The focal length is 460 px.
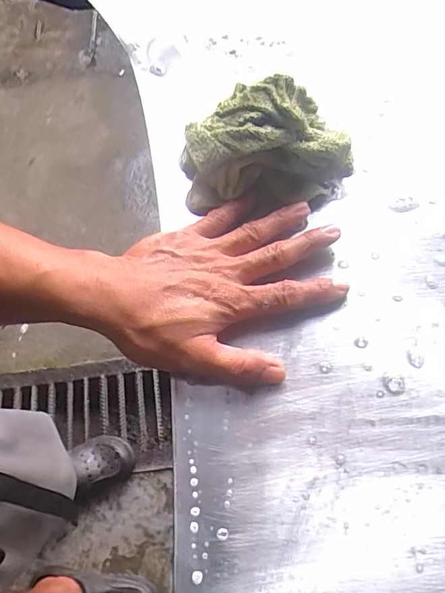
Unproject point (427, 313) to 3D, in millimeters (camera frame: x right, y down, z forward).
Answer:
(145, 12, 328)

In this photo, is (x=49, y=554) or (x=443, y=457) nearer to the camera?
(x=443, y=457)

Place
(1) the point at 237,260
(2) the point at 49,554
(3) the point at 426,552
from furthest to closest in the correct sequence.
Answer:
(2) the point at 49,554, (1) the point at 237,260, (3) the point at 426,552

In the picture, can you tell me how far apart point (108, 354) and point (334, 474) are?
1068 millimetres

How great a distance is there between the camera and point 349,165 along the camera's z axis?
1.248 ft

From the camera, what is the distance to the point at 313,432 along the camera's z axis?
0.982 ft

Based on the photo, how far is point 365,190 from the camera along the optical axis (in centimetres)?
38.2

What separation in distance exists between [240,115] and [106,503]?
1062 mm

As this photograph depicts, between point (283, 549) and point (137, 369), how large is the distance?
1019mm

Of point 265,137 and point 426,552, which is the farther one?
point 265,137

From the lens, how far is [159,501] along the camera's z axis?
3.747 feet

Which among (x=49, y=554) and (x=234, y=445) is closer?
(x=234, y=445)

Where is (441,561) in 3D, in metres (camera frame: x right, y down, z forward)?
(0.125, 0.151, 0.264)

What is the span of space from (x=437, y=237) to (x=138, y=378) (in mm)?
1022

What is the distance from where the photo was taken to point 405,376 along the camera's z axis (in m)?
0.310

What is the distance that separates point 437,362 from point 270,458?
13.0cm

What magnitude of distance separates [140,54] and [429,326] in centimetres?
37.8

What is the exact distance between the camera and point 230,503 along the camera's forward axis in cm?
28.6

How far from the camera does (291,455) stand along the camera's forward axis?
0.967 ft

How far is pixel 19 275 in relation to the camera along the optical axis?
0.299m

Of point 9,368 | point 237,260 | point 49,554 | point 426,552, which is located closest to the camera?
point 426,552

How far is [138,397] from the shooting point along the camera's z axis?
4.172ft

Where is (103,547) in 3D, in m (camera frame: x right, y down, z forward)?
(-0.283, 0.596, 1.102)
